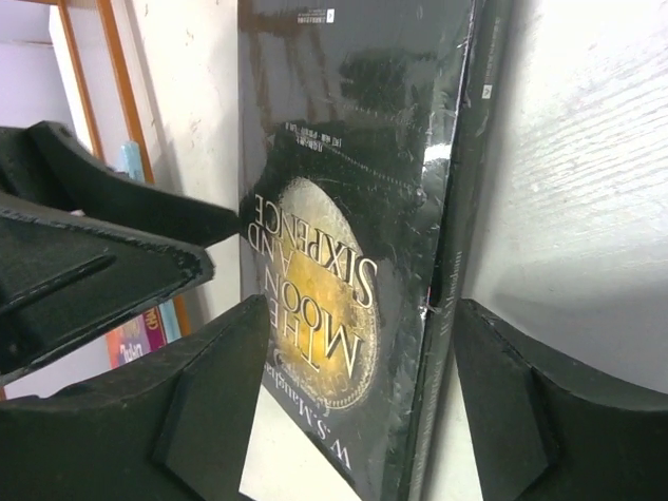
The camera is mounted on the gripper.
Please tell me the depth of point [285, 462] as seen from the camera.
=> Roughly 319 mm.
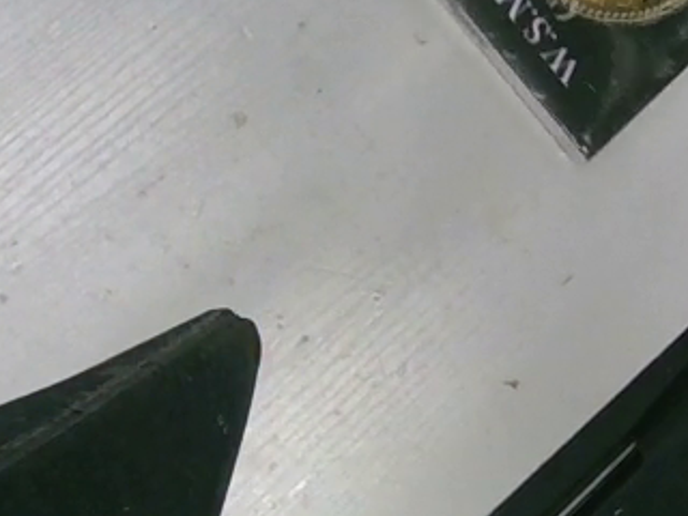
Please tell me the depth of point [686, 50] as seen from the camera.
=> Roughly 390 mm.
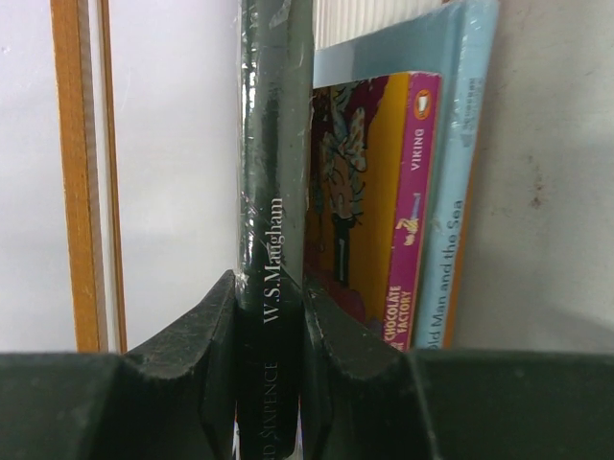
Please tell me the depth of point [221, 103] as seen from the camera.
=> Roughly 559 mm.
